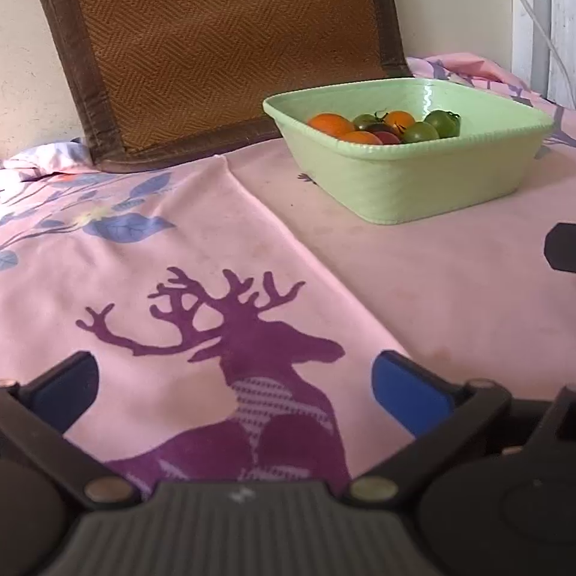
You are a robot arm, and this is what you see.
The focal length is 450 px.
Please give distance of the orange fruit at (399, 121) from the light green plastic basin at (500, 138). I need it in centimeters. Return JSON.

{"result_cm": 12.4}

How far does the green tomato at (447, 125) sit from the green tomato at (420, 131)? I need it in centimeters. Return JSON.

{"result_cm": 4.1}

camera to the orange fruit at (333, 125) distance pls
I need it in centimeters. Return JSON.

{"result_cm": 28.6}

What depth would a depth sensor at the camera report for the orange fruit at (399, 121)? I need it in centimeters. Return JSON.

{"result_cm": 33.2}

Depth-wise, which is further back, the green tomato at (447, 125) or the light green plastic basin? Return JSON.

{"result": "green tomato"}

